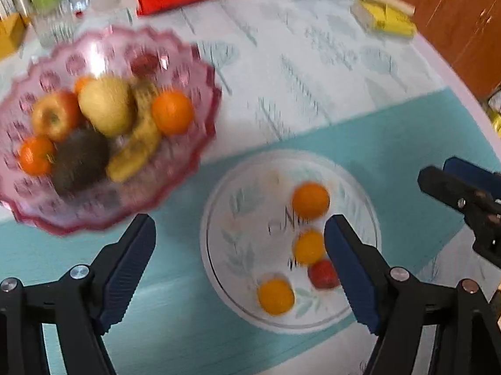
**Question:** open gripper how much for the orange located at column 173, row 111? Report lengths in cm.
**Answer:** ~4.0 cm

